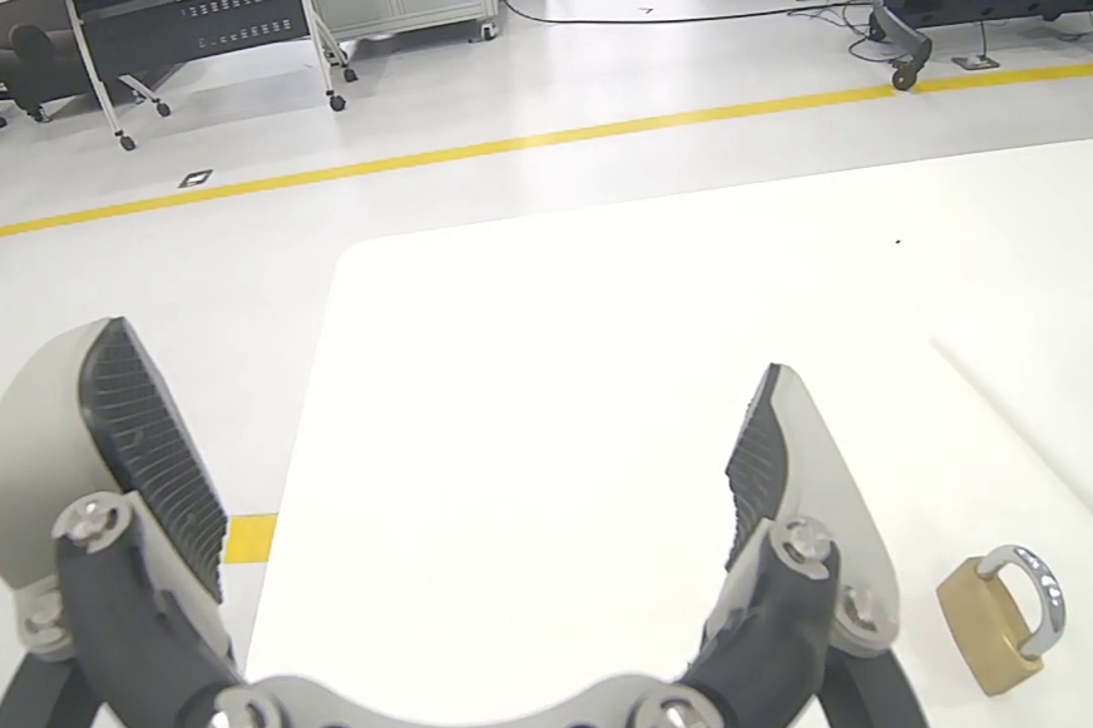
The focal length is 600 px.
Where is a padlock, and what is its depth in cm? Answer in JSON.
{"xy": [999, 627], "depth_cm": 21.7}
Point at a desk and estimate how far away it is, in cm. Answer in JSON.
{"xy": [636, 283], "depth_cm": 41.6}
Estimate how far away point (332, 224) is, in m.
1.977
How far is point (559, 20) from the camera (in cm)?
304.5
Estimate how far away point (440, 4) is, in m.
3.022
